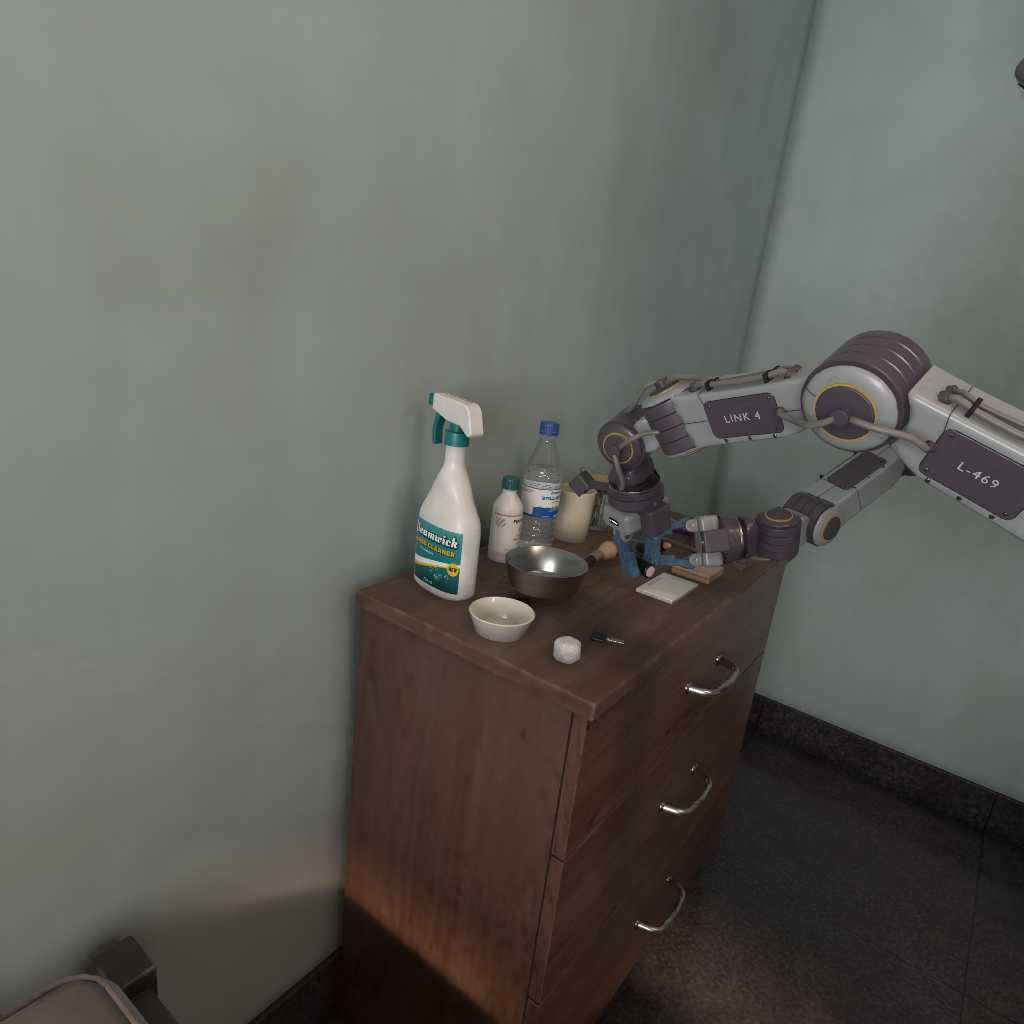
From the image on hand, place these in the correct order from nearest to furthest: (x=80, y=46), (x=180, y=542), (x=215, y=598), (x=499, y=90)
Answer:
(x=80, y=46)
(x=180, y=542)
(x=215, y=598)
(x=499, y=90)

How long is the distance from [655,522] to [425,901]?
63.9cm

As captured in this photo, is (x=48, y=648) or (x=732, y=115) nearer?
(x=48, y=648)

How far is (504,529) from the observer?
1085mm

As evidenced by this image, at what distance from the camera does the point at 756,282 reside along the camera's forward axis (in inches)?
75.27

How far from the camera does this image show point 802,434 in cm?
192.2

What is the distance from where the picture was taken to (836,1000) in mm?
1309

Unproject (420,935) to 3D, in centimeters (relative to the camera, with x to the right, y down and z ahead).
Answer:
(-13.3, 61.6, 101.7)

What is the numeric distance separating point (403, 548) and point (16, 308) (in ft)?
1.857

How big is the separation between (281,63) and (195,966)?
3.548 feet

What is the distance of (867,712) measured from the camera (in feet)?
6.387

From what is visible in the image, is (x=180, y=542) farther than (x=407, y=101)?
No

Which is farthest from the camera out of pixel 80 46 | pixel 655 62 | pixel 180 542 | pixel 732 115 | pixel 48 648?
pixel 732 115

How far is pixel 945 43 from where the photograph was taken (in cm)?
159.3

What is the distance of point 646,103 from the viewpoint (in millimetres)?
1235

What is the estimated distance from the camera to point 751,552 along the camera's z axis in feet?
3.318

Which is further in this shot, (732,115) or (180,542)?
(732,115)

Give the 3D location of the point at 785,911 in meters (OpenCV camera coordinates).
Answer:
(0.585, 0.855, 1.496)

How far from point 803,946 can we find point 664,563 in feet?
3.196

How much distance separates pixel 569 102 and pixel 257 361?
0.662m

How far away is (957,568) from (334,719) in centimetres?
157.5

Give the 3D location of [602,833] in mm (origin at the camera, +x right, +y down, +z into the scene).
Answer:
(119, 421, 915)

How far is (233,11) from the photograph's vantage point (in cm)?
64.1
